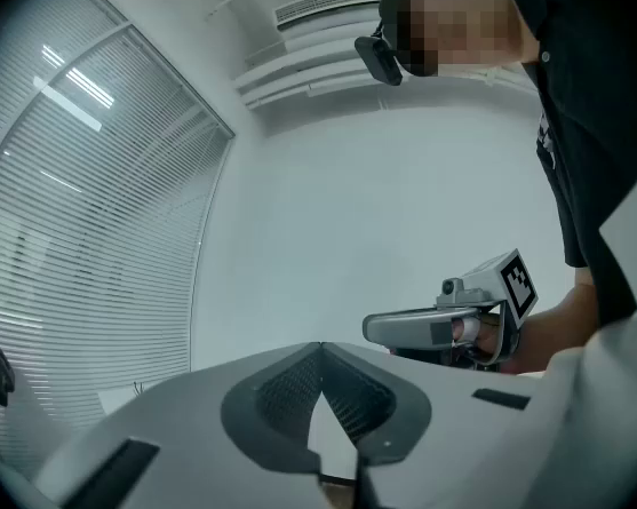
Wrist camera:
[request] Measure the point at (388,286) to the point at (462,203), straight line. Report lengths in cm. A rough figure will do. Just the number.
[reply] 68
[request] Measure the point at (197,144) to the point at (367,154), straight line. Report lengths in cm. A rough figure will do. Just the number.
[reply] 113
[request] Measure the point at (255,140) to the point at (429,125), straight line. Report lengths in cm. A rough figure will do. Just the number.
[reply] 150
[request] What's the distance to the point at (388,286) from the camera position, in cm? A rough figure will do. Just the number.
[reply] 84
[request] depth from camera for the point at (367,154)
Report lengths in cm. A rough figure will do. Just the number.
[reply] 107
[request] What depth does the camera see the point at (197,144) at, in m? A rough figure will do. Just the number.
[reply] 0.87
